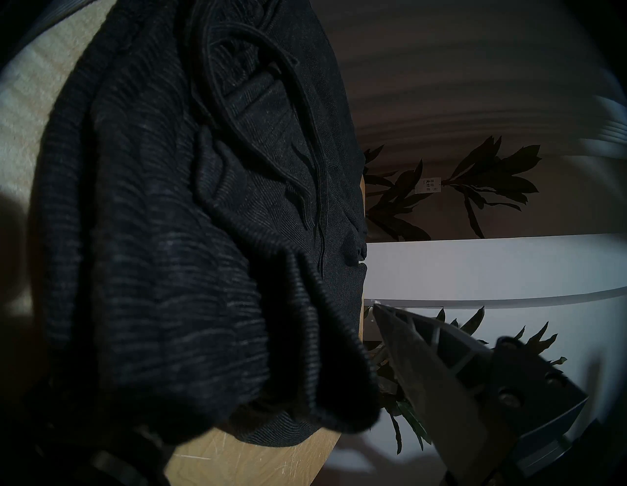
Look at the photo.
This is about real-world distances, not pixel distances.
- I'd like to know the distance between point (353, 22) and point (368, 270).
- 33.5 in.
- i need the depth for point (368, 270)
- 33.6 in.
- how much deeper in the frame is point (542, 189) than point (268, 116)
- 39.9 in.
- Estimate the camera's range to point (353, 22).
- 26.7 in.
